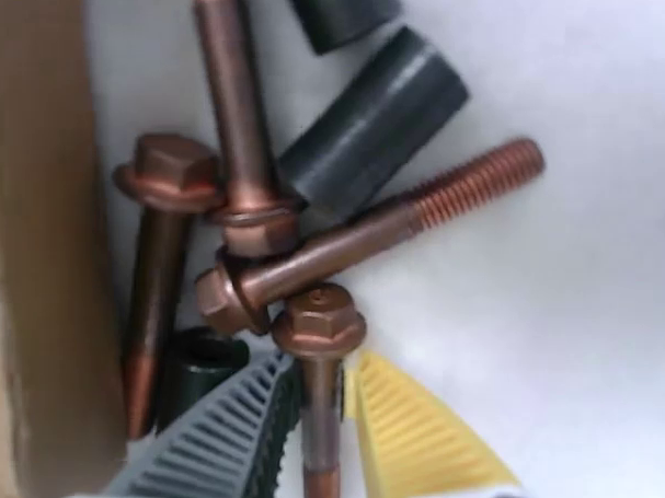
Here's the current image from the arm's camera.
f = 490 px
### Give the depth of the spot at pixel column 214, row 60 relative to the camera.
About 0.101 m.

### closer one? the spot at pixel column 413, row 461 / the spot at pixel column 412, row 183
The spot at pixel column 413, row 461.

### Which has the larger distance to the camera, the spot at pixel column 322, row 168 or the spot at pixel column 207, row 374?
The spot at pixel column 207, row 374.

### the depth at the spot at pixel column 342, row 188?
About 0.102 m.

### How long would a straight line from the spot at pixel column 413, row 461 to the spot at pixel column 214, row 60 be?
About 0.087 m.

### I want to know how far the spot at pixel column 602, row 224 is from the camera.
About 0.117 m.

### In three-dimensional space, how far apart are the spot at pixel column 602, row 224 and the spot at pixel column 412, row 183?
About 0.046 m.

